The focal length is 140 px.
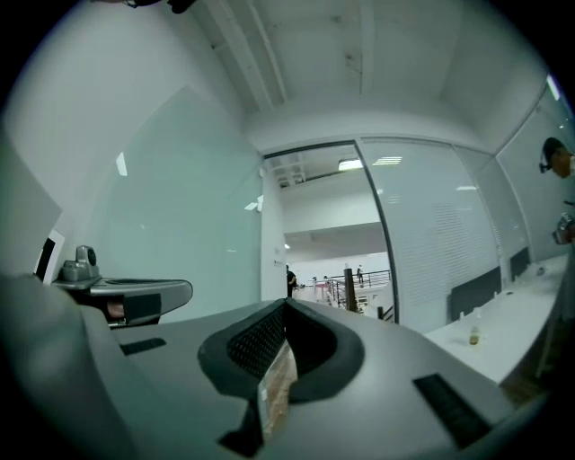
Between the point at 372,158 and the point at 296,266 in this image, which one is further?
the point at 296,266

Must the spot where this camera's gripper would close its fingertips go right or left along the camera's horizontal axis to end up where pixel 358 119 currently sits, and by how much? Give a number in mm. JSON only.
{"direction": "right", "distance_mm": 764}

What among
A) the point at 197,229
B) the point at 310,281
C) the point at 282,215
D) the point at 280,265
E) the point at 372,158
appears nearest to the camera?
the point at 197,229

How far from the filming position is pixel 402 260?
697mm

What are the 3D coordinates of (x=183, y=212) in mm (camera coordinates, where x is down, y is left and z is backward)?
(-104, 608, -684)

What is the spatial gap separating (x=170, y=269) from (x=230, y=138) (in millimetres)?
1318

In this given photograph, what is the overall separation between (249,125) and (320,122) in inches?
37.27

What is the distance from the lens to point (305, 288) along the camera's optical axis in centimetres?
369.6

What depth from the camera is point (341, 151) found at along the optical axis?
2271 millimetres

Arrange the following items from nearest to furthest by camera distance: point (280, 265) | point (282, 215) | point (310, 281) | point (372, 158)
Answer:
point (372, 158) < point (280, 265) < point (282, 215) < point (310, 281)

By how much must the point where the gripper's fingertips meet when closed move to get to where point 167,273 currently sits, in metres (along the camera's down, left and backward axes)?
(0.167, 0.598, -0.432)

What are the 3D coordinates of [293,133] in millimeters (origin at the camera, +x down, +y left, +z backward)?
(-1007, -65, -1238)

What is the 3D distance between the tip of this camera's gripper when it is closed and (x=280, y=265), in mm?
2393

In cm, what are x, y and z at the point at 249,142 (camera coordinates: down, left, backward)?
(-96.5, 41.5, -131.3)

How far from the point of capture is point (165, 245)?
0.55 meters

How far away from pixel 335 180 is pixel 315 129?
1.88 meters

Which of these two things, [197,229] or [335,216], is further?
[335,216]

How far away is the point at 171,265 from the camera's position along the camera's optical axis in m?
0.57

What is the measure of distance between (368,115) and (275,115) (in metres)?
1.12

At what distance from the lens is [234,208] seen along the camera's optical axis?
3.643 feet

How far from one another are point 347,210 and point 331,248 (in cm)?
121.9

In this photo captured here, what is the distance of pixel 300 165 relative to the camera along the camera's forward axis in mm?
2559

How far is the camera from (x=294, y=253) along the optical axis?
3.70 meters

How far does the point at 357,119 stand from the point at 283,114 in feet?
2.91

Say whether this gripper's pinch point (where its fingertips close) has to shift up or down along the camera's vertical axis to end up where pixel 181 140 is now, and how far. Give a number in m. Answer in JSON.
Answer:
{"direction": "up", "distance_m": 0.627}

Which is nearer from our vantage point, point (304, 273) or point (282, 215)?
point (282, 215)

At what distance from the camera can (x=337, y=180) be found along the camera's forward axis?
9.379 ft
